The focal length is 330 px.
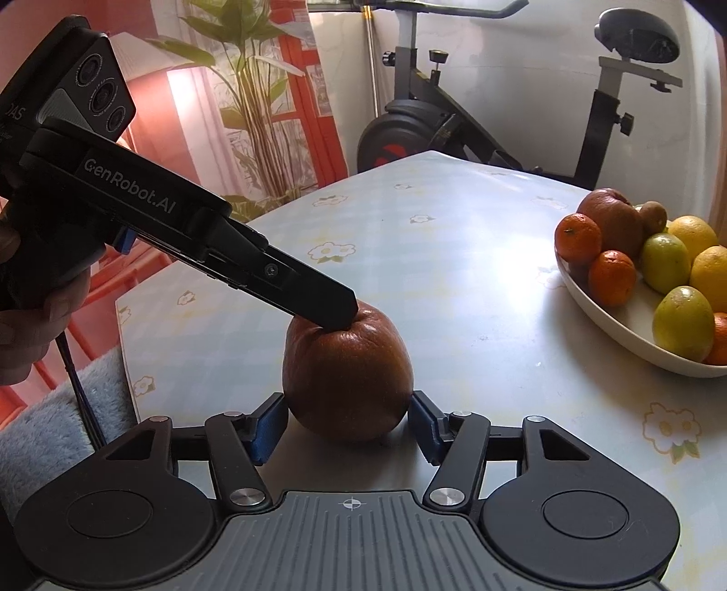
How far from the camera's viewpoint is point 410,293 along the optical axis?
0.245 metres

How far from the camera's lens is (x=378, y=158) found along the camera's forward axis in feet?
3.515

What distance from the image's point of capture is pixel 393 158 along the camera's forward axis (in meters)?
1.019

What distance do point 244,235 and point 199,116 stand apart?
68.7cm

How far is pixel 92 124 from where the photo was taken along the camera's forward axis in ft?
0.374

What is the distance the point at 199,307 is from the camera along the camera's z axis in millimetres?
290

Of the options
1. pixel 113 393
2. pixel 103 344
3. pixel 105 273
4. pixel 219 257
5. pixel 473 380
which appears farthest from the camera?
pixel 103 344

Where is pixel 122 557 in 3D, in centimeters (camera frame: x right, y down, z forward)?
(-3.6, 3.8, 3.5)

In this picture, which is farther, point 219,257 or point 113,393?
point 113,393

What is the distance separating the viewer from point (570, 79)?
651mm

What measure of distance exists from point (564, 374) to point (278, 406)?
15.3 centimetres

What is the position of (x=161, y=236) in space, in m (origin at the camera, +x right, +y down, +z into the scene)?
(-0.050, -0.022, 0.079)

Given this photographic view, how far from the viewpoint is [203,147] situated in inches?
24.09

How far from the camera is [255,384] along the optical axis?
0.670 ft

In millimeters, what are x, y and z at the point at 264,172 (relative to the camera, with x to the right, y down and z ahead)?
(-198, -341, 727)

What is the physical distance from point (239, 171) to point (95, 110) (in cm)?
63.5

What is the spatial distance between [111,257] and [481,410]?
712 mm

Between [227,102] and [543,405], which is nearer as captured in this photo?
[543,405]

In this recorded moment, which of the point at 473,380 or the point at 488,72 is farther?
the point at 488,72

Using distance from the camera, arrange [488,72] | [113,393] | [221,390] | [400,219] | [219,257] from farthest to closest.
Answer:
[488,72] > [400,219] > [113,393] > [221,390] > [219,257]

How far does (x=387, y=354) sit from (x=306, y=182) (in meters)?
0.780

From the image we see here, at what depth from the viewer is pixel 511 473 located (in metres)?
0.117

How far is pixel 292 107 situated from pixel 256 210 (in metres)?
0.269
